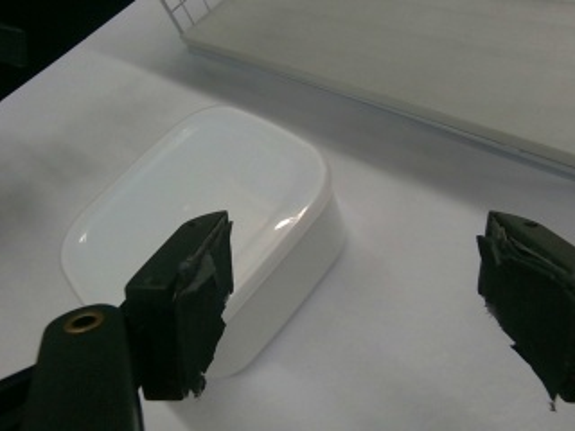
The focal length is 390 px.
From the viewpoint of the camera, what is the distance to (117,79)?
0.41 meters

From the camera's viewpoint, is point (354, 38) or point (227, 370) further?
point (354, 38)

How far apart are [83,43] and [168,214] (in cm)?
39.4

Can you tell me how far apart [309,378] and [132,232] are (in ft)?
0.37

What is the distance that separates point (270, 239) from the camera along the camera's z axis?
16.8 centimetres

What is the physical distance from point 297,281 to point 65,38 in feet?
1.74

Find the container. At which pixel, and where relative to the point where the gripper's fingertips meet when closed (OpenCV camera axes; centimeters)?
[198,173], offset (-6.4, -3.0, 9.3)

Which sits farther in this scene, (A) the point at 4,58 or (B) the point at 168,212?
(A) the point at 4,58

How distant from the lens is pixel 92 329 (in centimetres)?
6.8

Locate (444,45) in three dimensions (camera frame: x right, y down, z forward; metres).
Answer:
(0.111, -0.120, 0.266)

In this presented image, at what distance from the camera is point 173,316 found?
71 millimetres

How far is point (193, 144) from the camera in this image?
0.713 feet

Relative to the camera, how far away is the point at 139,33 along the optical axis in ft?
1.49

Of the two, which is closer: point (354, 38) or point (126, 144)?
point (354, 38)

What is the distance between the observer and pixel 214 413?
0.668 ft

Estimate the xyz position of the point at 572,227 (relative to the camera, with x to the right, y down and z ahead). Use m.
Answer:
(0.145, 0.006, 0.186)

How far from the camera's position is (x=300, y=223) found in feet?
0.55

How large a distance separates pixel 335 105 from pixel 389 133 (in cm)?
5.4
